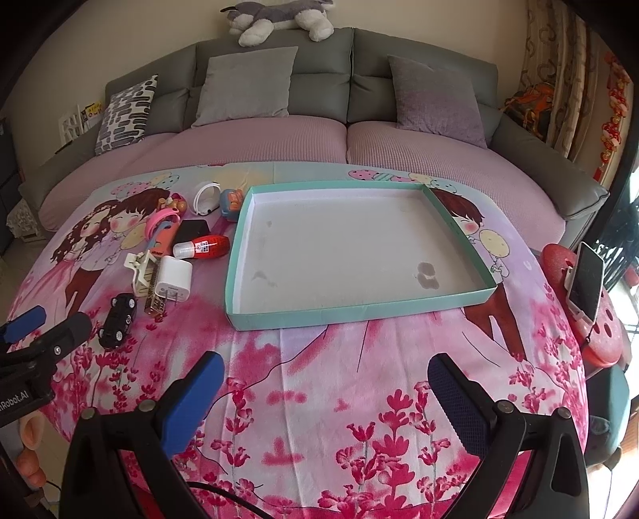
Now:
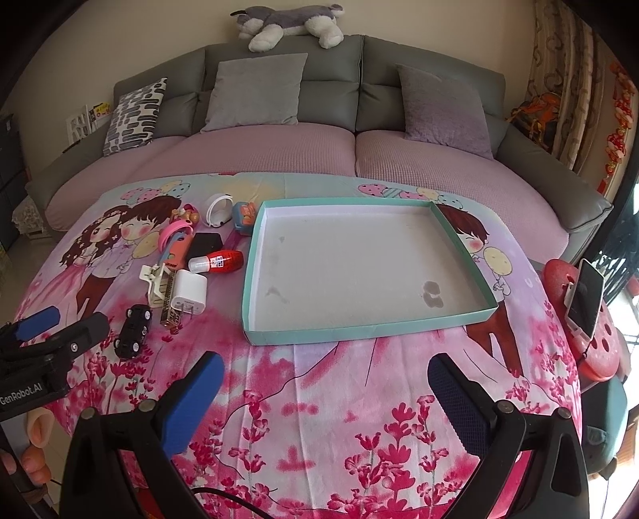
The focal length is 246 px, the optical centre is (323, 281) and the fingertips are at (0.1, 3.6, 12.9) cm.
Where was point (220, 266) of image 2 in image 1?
[205, 251]
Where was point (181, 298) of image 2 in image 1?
[165, 284]
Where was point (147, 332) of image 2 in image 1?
[131, 321]
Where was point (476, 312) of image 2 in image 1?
[475, 291]
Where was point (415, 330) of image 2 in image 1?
[411, 312]
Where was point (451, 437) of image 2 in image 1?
[452, 431]
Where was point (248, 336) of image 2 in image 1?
[231, 320]
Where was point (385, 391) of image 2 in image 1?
[379, 377]
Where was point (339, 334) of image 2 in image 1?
[328, 316]
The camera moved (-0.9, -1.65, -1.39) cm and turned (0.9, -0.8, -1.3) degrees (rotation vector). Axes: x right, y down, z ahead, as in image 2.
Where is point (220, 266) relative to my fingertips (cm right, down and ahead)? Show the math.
Same point in image 1: (205, 251)
Lens distortion: too large to triangulate
Depth by eye ≈ 29.0 cm
Right of the camera ≈ -13.0 cm
Down from the camera ≈ -1.9 cm
From the fingertips = (right, down, depth) − fingertips = (-13.0, -1.9, 29.0) − (0.1, 3.6, 12.9) = (-13.1, -5.5, 16.1) cm
If I closed now, would that point be between the fingertips? no
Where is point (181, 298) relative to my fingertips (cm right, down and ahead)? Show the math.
Same point in image 1: (165, 284)
Lens distortion: too large to triangulate
Depth by eye ≈ 24.4 cm
Right of the camera ≈ -16.0 cm
Down from the camera ≈ 1.9 cm
From the fingertips = (right, down, depth) − fingertips = (-16.0, 1.9, 24.4) − (0.1, 3.6, 12.9) = (-16.1, -1.7, 11.5) cm
If I closed now, would that point be between the fingertips? no
